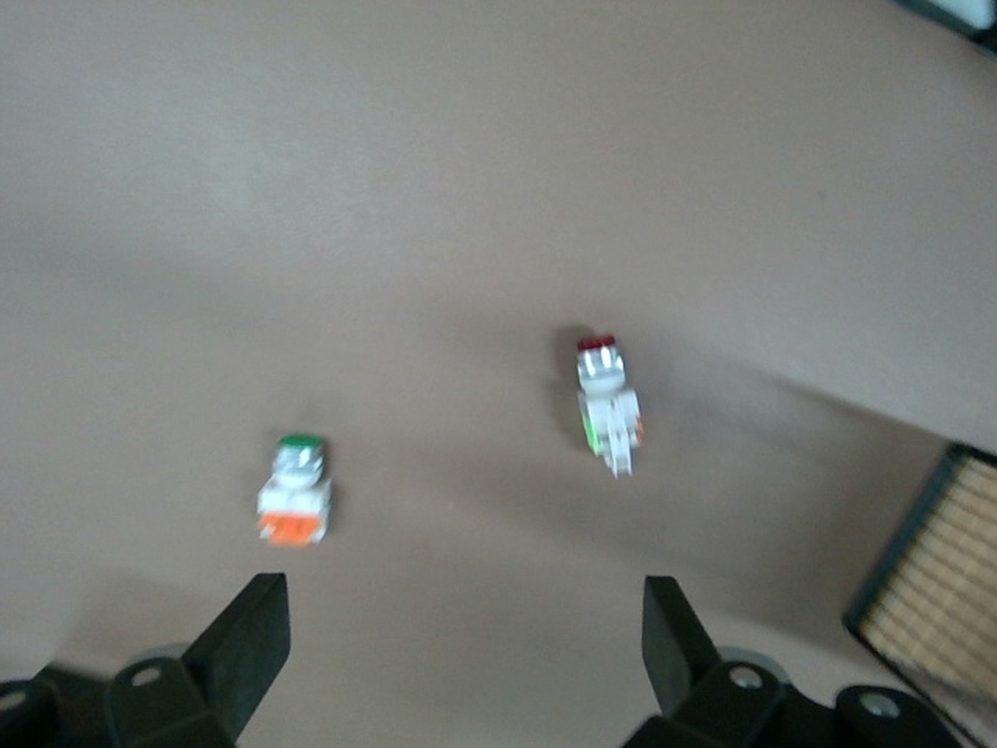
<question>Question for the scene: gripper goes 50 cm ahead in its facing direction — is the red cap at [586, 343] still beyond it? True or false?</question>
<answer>False</answer>
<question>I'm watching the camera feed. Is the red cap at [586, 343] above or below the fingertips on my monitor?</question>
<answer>Above</answer>
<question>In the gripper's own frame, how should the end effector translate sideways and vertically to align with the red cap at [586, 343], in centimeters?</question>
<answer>6.1 cm right and 6.6 cm up</answer>
